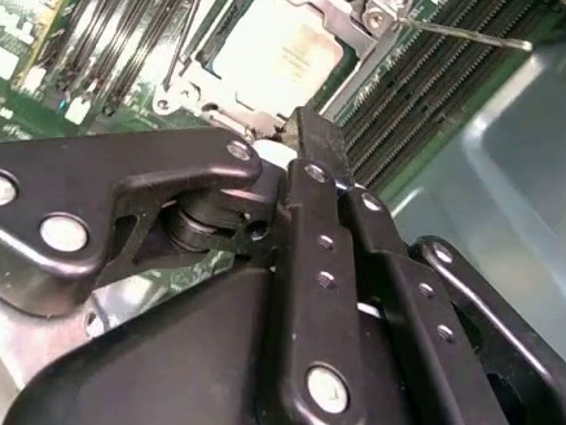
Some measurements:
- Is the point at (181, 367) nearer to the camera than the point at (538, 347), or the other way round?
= point at (181, 367)
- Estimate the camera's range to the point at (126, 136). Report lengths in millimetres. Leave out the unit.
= 94
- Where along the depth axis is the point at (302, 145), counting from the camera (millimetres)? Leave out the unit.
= 138
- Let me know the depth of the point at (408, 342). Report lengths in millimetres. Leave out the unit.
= 84
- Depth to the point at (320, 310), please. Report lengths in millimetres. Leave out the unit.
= 75
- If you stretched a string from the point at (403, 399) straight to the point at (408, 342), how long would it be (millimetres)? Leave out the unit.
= 9
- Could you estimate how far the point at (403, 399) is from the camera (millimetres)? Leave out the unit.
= 78
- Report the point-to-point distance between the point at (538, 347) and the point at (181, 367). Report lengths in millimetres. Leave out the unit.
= 76
